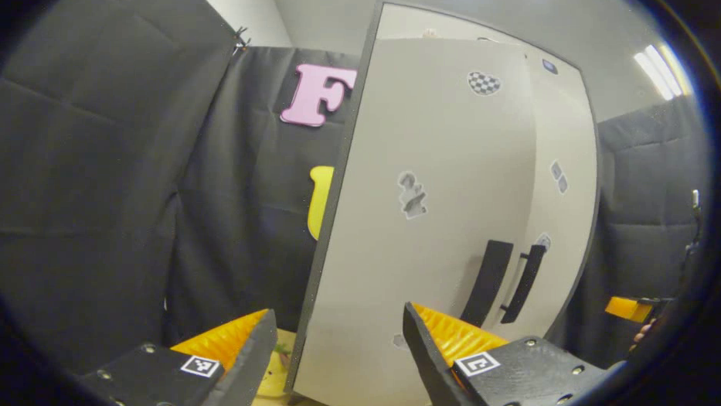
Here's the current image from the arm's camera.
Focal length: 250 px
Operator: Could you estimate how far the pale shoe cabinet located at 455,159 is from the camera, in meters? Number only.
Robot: 0.330
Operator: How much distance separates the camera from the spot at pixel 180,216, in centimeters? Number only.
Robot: 84.1
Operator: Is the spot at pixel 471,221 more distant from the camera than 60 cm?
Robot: no
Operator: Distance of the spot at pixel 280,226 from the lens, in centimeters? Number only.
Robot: 89.9
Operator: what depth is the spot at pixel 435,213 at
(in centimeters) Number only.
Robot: 34.0
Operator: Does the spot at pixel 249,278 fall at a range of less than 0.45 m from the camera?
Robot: no
